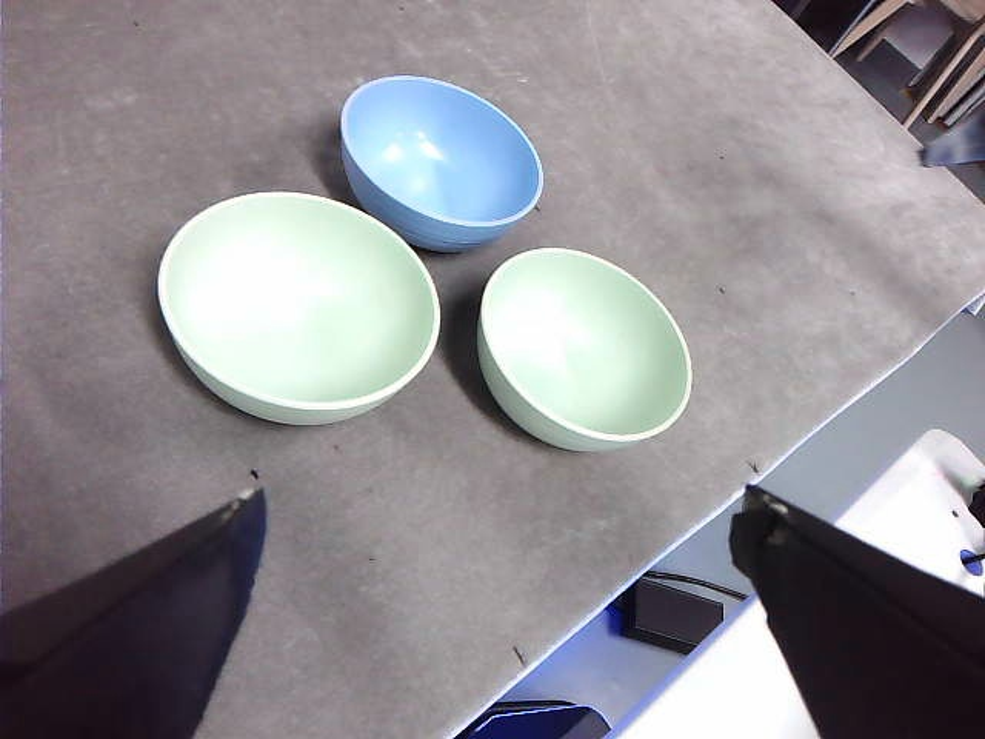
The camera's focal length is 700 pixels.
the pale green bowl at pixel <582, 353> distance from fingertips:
36 cm
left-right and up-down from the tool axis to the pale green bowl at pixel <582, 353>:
right: 5 cm, down: 9 cm
